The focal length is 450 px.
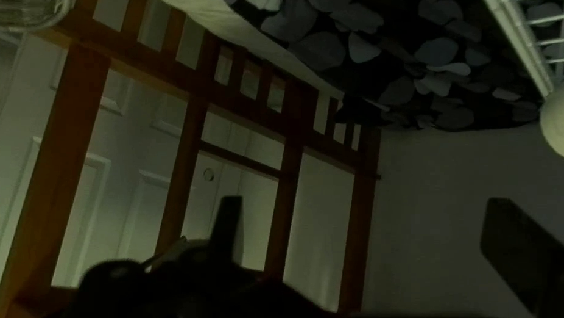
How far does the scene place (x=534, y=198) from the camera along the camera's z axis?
122.3 cm

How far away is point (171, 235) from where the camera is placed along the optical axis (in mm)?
1056

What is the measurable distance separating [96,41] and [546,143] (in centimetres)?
116.7

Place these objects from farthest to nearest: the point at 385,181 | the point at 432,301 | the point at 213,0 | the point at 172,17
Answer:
the point at 385,181 > the point at 432,301 > the point at 172,17 > the point at 213,0

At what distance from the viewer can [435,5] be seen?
79.9 cm

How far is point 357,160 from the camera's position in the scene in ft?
5.032

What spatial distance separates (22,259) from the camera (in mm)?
798

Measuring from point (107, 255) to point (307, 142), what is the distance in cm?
93.8

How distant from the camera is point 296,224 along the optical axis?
1.457 m

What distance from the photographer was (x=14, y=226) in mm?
1528

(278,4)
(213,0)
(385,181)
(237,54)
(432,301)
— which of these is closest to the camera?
(278,4)

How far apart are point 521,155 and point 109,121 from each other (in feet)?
4.721

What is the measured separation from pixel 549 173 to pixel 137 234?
4.805ft

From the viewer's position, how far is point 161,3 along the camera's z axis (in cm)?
101.7

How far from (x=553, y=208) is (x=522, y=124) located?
25.0 centimetres

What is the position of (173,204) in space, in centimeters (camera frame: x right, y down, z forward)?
(-26.1, 10.9, 107.4)

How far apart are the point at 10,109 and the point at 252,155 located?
0.933 meters

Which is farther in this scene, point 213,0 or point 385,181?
point 385,181

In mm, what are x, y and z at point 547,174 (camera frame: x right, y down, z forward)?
(719, 43, 1217)

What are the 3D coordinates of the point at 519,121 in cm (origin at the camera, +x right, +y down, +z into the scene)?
(64.8, -10.1, 122.9)

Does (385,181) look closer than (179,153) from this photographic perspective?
No

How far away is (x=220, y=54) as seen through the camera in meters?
1.148

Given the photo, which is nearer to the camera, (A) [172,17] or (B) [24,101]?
(A) [172,17]
